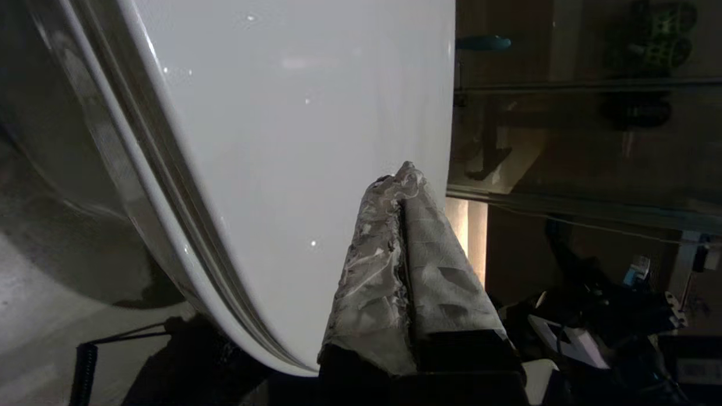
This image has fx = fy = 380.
Query: Judge whether pixel (163, 375) lies more than 120 cm away from the camera.
Result: No.
Query: Distance between pixel (288, 329) and pixel (305, 340) please
Use a full sentence.
Result: Pixel (288, 329) and pixel (305, 340) are 2.6 cm apart.
Query: Can you tell how far pixel (170, 349) is from the camera? Use a full sentence.
Result: Pixel (170, 349) appears at a camera distance of 69.1 cm.
